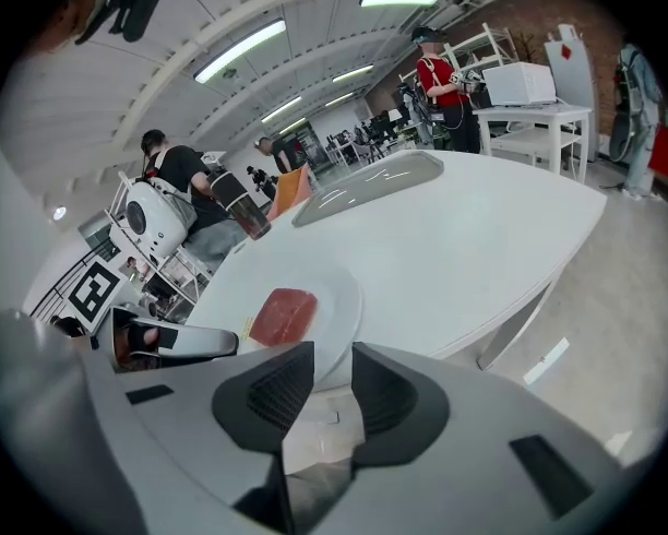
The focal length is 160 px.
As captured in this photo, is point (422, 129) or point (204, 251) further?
point (422, 129)

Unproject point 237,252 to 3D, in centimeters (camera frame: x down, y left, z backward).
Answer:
(-5.1, 34.9, -54.7)

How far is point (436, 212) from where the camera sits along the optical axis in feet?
0.61

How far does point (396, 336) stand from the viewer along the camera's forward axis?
11.5 centimetres

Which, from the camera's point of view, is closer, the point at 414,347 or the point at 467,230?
the point at 414,347

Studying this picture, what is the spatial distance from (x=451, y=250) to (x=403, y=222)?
3.26 inches

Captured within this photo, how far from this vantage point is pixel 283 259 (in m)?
0.30

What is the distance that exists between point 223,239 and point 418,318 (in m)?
1.15

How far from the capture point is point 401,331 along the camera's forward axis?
116 mm

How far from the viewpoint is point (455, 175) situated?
0.22m

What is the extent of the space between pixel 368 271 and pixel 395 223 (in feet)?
0.29

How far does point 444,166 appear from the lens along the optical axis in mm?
259

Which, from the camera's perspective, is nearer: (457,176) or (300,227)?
(457,176)

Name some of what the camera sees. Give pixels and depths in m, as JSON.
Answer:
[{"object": "meat", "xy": [283, 314], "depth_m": 0.149}]

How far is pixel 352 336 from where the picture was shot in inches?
4.94

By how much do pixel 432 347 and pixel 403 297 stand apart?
48 mm

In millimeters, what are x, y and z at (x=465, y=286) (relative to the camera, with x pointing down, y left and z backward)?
(16, -104, -111)

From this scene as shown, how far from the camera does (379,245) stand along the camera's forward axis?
199 mm
